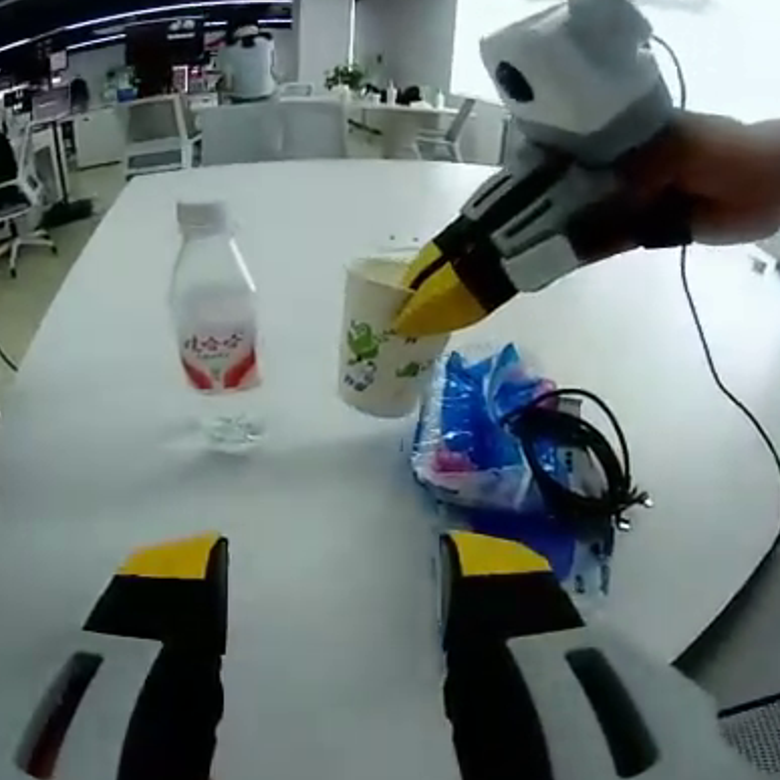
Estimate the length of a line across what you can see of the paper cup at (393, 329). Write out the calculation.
True size ≈ 9.3 cm
Endpoints: (388, 416), (398, 260)
Size in pixels = √((398 - 388)² + (416 - 260)²) = 156 px
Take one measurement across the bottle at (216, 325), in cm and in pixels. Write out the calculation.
True size ≈ 4.5 cm
Endpoints: (175, 328), (254, 324)
Size in pixels = √((254 - 175)² + (328 - 324)²) = 79 px
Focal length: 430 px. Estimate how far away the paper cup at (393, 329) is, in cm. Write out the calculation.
Depth = focal length · true size / size in pixels = 430 · 9.3 / 156 = 25.6 cm
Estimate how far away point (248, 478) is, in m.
0.277
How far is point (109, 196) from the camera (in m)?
3.217
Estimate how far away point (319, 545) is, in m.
0.239
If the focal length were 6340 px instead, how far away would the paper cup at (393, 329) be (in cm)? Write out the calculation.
Depth = focal length · true size / size in pixels = 6340 · 9.3 / 156 = 378.0 cm
